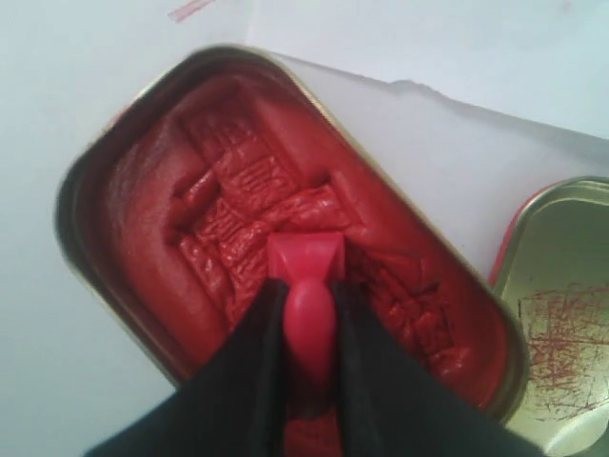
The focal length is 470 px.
**From the camera, how far is the stamp at pixel (304, 260)? Reply in plain English.**
Looking through the camera, the stamp at pixel (304, 260) is about 10.6 cm away.

**The spot at (241, 427) or the paper at pixel (466, 52), farther from camera? Reply in plain English.**
For the spot at (241, 427) versus the paper at pixel (466, 52), the deeper object is the paper at pixel (466, 52).

**Calculate the distance from the stamp at pixel (304, 260) to the paper at pixel (466, 52). Reply in plain English.**
Straight-line distance, the stamp at pixel (304, 260) to the paper at pixel (466, 52): 11.0 cm.

**Can you tell how far the spot at (587, 39) is from the camera? Reply in plain English.**
Looking through the camera, the spot at (587, 39) is about 17.1 cm away.

**As seen in the photo, which lies farther from the camera: the spot at (289, 153) or the lid at pixel (561, 287)? Reply in plain English.**
For the spot at (289, 153) versus the lid at pixel (561, 287), the deeper object is the lid at pixel (561, 287).

